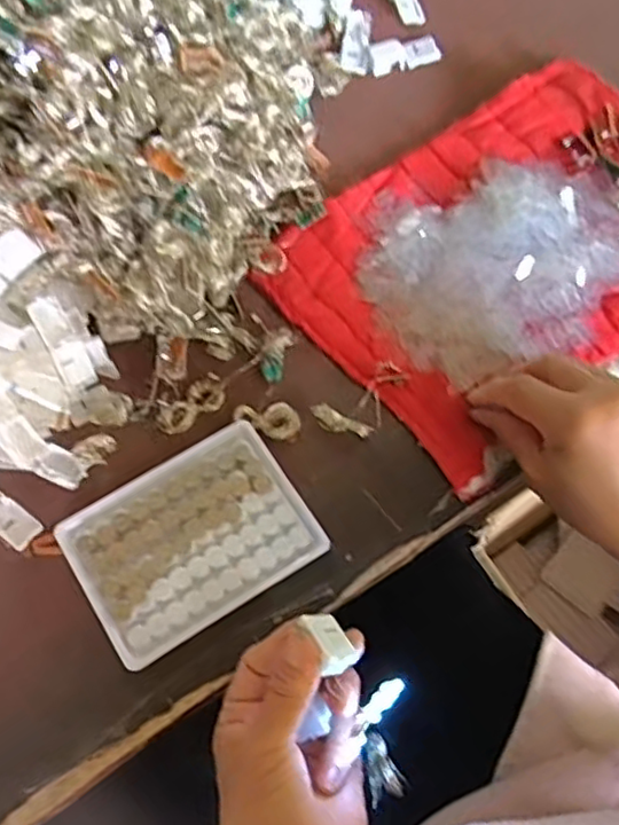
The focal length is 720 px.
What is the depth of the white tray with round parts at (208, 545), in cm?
41.3
